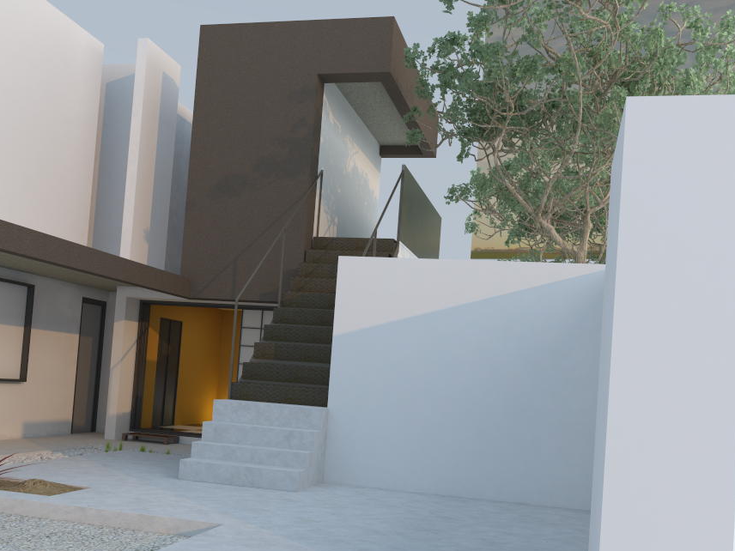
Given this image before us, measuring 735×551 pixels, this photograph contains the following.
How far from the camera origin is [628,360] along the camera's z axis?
9.72 ft

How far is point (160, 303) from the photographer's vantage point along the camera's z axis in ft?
36.7

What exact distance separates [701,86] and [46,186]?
26.8ft

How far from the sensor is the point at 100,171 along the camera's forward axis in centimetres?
1226

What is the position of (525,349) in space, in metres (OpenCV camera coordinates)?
(1.48, 0.69, 7.00)

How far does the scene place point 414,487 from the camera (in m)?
7.06

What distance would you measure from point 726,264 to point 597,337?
4.04 meters

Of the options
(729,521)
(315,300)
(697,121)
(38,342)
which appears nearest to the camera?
(729,521)

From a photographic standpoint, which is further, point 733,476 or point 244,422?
point 244,422

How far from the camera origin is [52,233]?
10.6 meters

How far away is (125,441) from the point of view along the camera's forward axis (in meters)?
10.5

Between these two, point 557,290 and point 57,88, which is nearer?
point 557,290

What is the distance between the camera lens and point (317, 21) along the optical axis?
34.2 ft

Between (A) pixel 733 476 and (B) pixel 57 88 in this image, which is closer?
(A) pixel 733 476

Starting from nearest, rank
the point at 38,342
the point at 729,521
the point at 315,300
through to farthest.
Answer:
1. the point at 729,521
2. the point at 315,300
3. the point at 38,342

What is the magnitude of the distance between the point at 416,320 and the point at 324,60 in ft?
14.9

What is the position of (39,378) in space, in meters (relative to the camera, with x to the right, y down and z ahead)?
(-4.48, 1.41, 10.34)

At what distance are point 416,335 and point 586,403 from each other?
5.60ft

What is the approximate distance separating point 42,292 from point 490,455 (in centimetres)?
672

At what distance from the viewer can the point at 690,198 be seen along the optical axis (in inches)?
118

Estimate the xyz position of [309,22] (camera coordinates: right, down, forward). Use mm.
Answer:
(-763, -3325, 10458)

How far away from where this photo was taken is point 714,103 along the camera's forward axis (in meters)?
3.04

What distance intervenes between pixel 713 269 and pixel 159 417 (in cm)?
1027
